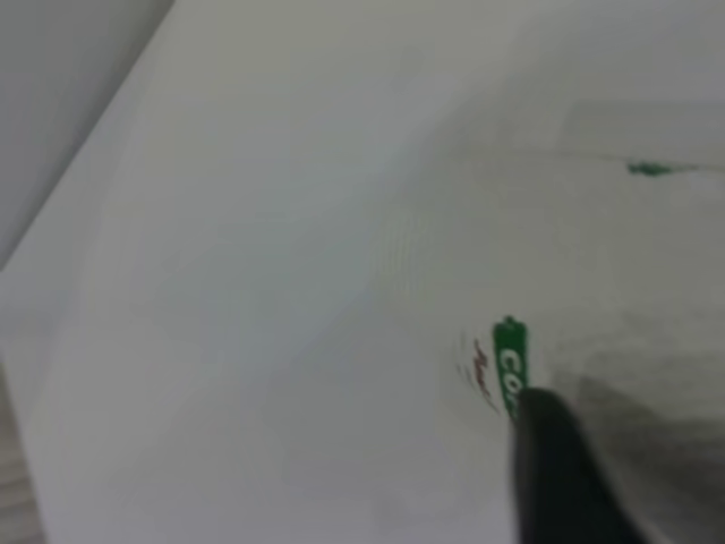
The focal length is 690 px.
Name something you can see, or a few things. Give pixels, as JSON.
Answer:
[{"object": "green band", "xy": [510, 366]}]

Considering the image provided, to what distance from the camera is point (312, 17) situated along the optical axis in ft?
0.956

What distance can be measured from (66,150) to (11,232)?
4.35 inches

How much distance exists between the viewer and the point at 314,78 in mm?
293

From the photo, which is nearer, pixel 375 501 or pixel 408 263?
pixel 408 263

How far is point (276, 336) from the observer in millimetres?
327

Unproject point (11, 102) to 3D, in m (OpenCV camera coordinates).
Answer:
(-0.208, -0.103, 0.407)

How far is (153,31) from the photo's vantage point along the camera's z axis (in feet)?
1.252

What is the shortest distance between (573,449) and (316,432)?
0.225m

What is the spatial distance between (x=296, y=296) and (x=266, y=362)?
4.1 cm

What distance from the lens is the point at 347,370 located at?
0.974ft

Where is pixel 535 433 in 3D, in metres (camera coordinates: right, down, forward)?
(0.025, 0.023, 0.105)

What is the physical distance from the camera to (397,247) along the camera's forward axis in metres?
0.271

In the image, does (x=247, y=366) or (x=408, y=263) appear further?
(x=247, y=366)

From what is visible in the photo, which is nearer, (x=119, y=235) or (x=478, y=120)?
(x=478, y=120)

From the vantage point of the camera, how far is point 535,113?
0.737ft

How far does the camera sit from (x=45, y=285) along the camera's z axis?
0.501m

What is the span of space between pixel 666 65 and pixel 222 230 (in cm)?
22.2
